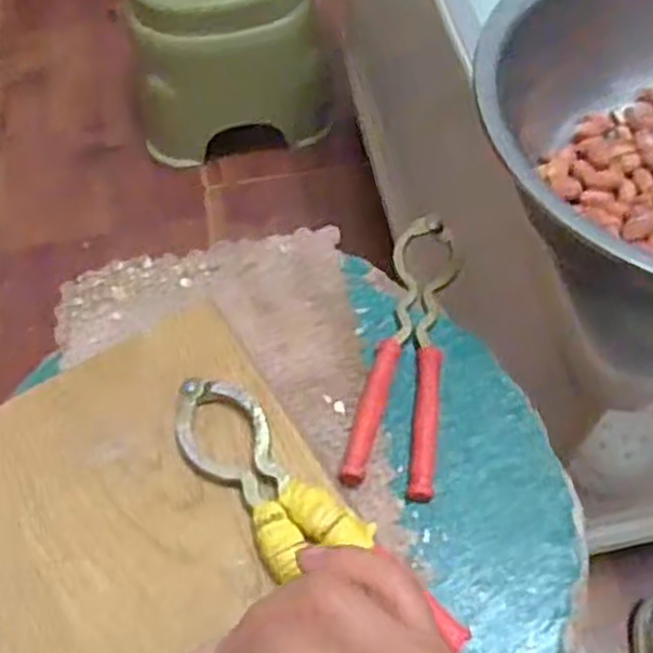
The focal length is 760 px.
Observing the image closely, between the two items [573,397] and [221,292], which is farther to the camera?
[573,397]

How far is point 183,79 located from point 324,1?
0.208 metres

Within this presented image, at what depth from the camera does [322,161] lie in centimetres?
104.9

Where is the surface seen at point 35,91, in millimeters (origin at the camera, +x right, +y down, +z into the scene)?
(-473, -382, 1236)

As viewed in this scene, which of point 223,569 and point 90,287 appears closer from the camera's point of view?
point 223,569

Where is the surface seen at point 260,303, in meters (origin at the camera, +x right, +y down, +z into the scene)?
(-0.035, -0.012, 0.401)

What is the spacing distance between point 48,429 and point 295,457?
0.121 metres

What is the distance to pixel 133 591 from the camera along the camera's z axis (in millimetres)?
327

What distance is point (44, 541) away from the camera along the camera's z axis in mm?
338

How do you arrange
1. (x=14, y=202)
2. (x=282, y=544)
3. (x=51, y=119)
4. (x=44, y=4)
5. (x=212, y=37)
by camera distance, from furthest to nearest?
(x=44, y=4)
(x=51, y=119)
(x=14, y=202)
(x=212, y=37)
(x=282, y=544)

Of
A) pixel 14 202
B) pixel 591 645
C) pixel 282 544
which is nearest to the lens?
pixel 282 544

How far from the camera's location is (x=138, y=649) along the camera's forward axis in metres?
0.319

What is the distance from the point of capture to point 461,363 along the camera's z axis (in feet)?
1.251

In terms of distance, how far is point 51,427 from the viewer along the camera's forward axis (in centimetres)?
36.7

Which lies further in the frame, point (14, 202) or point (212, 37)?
point (14, 202)

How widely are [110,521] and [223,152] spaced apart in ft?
2.493

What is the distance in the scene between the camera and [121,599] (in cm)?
32.6

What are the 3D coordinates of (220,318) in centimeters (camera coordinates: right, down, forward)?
(-5.5, -0.4, 39.6)

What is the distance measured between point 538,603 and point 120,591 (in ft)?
0.581

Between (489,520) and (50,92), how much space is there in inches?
44.54

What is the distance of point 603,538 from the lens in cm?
75.8

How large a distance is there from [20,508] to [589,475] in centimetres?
60.0

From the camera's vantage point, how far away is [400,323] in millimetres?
394
